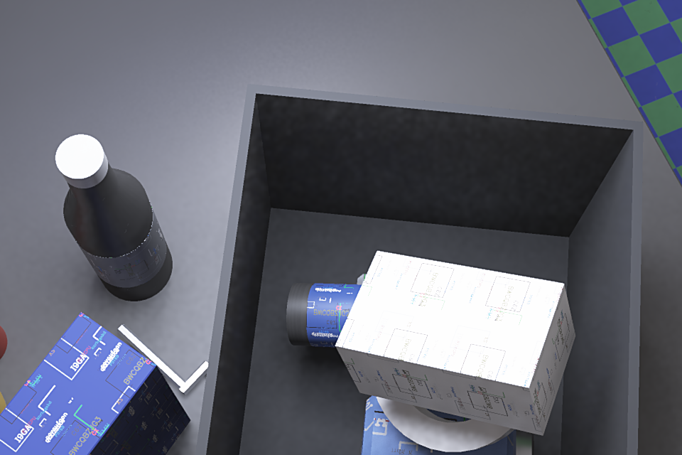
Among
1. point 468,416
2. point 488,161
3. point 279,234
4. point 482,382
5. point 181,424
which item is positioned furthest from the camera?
point 279,234

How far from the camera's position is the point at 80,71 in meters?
1.018

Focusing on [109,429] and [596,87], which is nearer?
[109,429]

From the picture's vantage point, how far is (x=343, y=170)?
881 millimetres

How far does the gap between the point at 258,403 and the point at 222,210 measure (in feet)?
0.544

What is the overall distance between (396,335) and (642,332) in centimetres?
30.5

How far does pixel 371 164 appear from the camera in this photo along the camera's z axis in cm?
86.5

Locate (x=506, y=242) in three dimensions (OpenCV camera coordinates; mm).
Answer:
(137, 12, 967)

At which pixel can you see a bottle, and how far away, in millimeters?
(113, 222), 802 millimeters

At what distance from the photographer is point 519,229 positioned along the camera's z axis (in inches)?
37.92

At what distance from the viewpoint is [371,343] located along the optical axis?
0.726m

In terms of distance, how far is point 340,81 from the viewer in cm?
101.7

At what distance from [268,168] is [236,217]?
156 mm

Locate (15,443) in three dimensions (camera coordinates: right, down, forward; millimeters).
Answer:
(-199, 131, 716)

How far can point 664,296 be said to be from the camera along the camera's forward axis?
3.138ft

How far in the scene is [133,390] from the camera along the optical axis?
72.8cm

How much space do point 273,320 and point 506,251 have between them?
0.199 m

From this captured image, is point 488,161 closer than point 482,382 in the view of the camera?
No
